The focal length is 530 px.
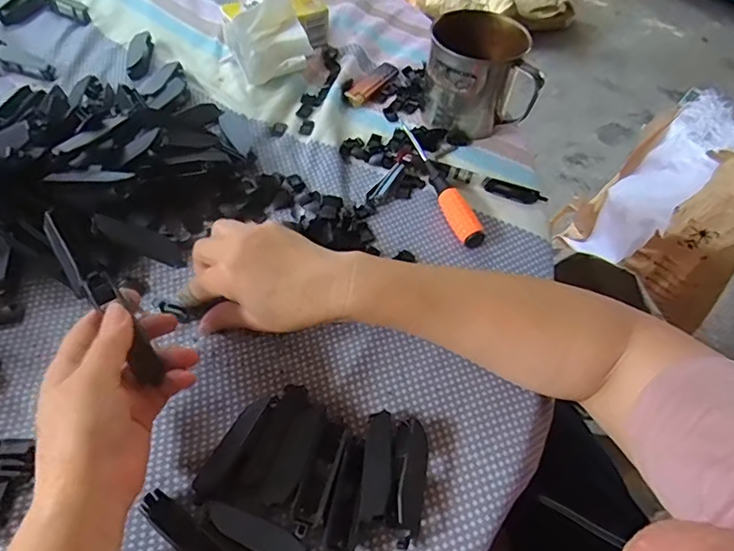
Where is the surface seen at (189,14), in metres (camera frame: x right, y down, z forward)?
(-0.221, -0.326, 0.663)

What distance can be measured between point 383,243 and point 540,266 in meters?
0.137

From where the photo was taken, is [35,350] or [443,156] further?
[443,156]

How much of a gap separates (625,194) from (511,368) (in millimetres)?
860

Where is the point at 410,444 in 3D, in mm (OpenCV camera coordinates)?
(27, 107, 333)

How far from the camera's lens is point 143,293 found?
0.406m

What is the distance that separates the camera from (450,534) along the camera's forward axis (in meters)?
0.321

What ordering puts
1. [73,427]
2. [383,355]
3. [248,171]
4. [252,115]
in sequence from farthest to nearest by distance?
[252,115] → [248,171] → [383,355] → [73,427]

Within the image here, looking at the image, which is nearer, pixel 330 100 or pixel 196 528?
pixel 196 528

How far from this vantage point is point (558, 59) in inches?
83.17

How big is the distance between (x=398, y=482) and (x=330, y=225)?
215 mm

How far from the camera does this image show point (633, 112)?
2.057 metres

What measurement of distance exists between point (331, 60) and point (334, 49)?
2.3 cm

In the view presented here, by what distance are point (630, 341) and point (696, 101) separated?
3.229 feet

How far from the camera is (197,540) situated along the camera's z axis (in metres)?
0.304

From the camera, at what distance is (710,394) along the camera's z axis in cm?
29.3

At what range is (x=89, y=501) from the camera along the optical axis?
0.248 metres

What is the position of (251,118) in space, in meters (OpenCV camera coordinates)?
(-0.119, -0.161, 0.545)

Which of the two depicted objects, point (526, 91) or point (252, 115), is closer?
point (252, 115)

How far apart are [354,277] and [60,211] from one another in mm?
243

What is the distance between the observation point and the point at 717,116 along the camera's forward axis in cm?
106.8

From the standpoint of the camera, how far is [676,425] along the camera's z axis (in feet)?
0.969

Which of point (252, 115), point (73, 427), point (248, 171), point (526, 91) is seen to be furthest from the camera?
point (526, 91)
